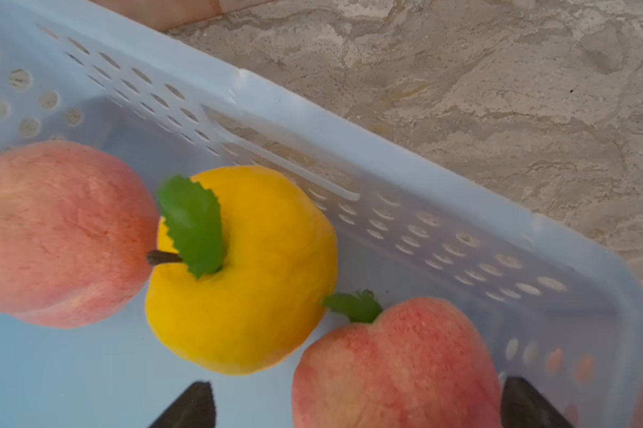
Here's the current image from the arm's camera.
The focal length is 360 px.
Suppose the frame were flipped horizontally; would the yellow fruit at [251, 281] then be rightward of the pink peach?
Yes.
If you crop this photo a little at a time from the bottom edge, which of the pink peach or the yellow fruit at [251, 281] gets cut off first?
The pink peach.
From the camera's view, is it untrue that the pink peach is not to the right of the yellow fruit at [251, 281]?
Yes.
